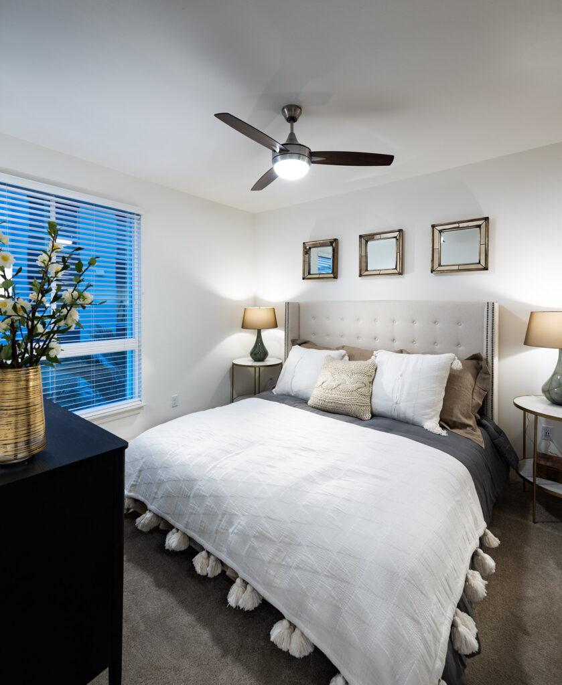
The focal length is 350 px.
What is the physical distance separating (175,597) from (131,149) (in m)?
2.83

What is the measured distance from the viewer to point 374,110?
205 cm

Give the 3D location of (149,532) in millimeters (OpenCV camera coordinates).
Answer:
(-790, 1141, 2109)

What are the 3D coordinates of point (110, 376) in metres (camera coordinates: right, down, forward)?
(-1.50, 0.30, 3.08)

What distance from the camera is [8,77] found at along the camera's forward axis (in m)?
1.78

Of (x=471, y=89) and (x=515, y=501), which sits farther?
(x=515, y=501)

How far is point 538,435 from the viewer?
8.86 ft

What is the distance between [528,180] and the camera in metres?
2.59

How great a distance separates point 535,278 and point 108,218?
340cm

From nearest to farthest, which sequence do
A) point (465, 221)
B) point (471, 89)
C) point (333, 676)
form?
point (333, 676) → point (471, 89) → point (465, 221)

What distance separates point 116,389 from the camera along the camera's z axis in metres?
3.14

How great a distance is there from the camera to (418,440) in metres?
2.12

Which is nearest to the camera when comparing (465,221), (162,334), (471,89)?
(471,89)

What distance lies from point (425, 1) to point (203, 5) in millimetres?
835

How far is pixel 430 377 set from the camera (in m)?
2.42

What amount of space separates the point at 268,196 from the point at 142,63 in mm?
2017

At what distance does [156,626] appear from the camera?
1.51 metres

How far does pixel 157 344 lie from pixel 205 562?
83.8 inches

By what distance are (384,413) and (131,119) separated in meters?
2.53

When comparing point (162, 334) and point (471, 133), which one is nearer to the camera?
point (471, 133)

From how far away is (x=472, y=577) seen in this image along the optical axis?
1.46m

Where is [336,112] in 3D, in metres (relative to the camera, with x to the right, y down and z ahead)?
(0.32, -1.34, 2.05)
